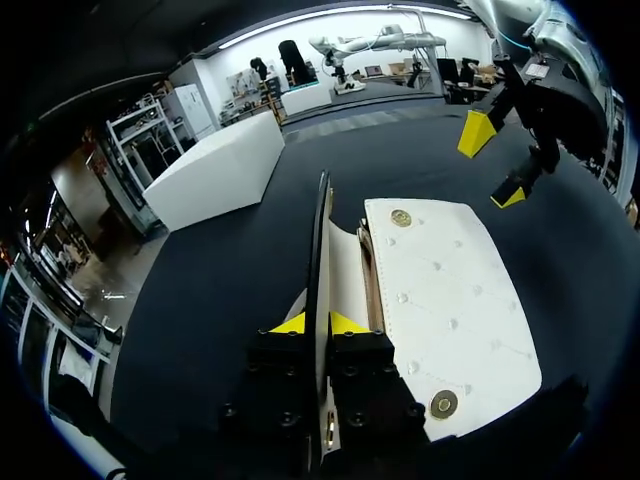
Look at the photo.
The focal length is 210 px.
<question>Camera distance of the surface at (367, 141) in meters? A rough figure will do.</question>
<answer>0.55m</answer>
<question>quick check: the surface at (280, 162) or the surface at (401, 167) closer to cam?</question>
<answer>the surface at (401, 167)</answer>
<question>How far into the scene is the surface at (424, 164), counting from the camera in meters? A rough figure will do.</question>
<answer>0.39m</answer>
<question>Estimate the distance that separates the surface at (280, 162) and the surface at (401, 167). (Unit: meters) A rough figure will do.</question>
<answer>0.36m</answer>
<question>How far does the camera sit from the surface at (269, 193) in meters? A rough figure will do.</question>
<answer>0.47m</answer>
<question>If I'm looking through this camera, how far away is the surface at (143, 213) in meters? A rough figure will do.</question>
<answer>2.42m</answer>
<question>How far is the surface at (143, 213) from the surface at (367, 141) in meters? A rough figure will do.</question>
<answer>3.42m</answer>
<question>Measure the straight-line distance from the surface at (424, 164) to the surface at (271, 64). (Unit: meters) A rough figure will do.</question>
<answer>5.37m</answer>
